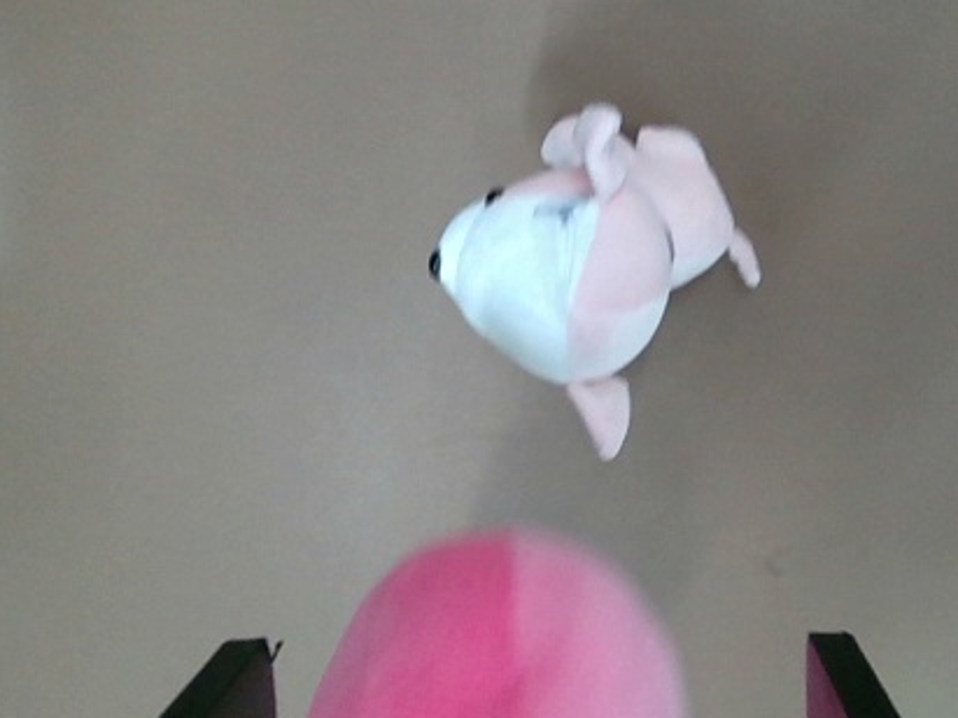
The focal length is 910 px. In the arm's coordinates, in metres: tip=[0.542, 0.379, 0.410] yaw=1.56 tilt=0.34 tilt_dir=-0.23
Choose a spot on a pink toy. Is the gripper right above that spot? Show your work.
Pink toy: pixel (560, 269)
Going straight down, the gripper lands at: (614, 189)
Offset right in the picture: about -0.023 m
Offset up in the picture: about -0.030 m
Picture right, in the arm's axes = (cos(yaw), sin(yaw)) = (cos(1.56), sin(1.56)) = (0.011, 1.000)
Picture up, in the arm's axes = (-sin(yaw), cos(yaw)) = (-1.000, 0.011)
Move = offset right * picture right + offset up * picture up = -0.023 * (0.011, 1.000) + (-0.030) * (-1.000, 0.011) = (0.030, -0.023) m
Target = tip + move = (0.542, 0.379) + (0.030, -0.023) = (0.572, 0.356) m
Length of the move = sqrt(0.030^2 + (-0.023)^2) = 0.038 m
Lined up (within 0.02 m)? 0.038 >= 0.02, so no
